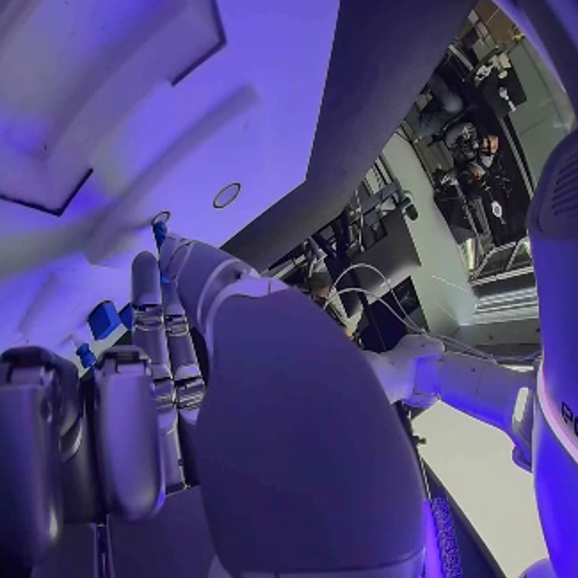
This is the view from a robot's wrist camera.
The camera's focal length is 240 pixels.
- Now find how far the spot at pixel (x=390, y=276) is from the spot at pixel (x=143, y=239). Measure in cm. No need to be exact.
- 155 cm
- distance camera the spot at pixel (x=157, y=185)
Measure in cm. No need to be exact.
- Estimated at 10 cm.
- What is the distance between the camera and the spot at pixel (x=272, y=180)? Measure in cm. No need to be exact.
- Roughly 21 cm.
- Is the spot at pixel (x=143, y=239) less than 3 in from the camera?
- No
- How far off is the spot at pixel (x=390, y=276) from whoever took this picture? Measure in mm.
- The depth is 1496 mm.
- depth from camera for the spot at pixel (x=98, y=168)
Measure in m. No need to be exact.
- Somewhere near 0.07 m.
